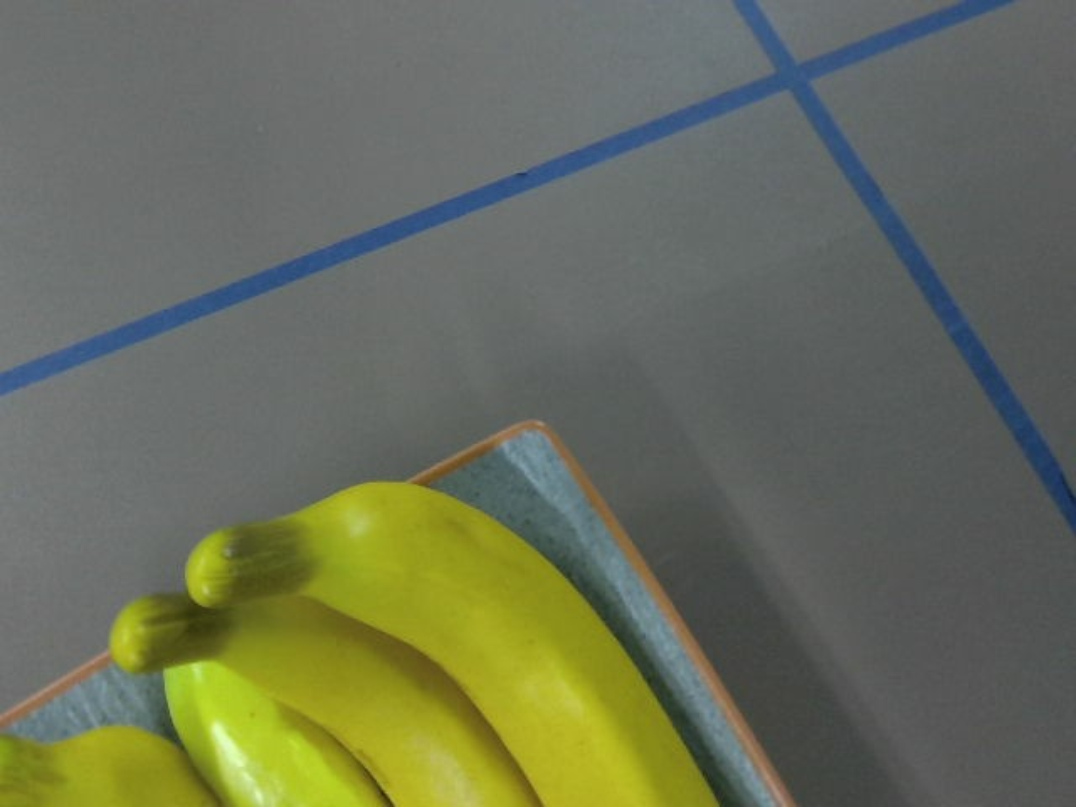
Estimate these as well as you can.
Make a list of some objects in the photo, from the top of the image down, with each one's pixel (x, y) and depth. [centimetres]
blue tray: [523, 474], 25.2 cm
yellow banana: [426, 569], 20.4 cm
yellow banana: [254, 750], 21.6 cm

